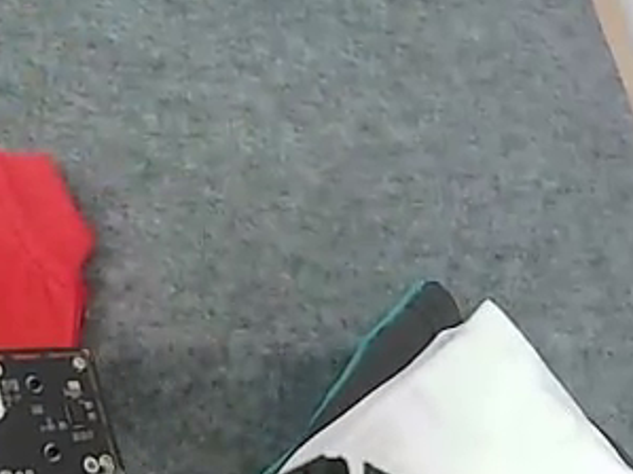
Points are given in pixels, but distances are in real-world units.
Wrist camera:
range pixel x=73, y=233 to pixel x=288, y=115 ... 134 mm.
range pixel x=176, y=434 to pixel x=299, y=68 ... 214 mm.
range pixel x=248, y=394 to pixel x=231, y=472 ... 35 mm.
